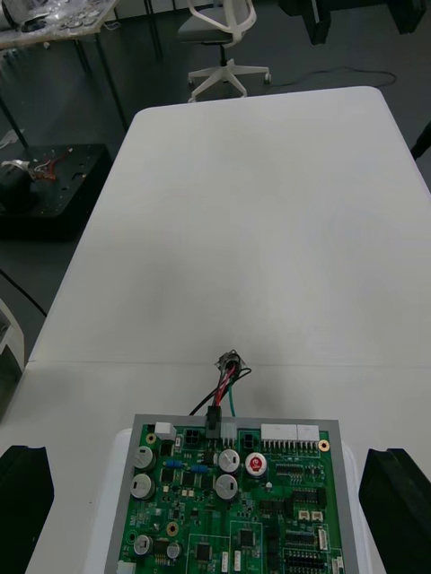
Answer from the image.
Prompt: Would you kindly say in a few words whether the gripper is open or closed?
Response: It is open.

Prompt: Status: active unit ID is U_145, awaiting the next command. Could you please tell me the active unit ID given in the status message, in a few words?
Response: U_145

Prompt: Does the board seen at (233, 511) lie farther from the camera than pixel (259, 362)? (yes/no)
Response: No.

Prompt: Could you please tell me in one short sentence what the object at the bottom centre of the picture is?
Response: It is a green circuit board with electronic components on it.

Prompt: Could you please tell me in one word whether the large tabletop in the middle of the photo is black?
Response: White

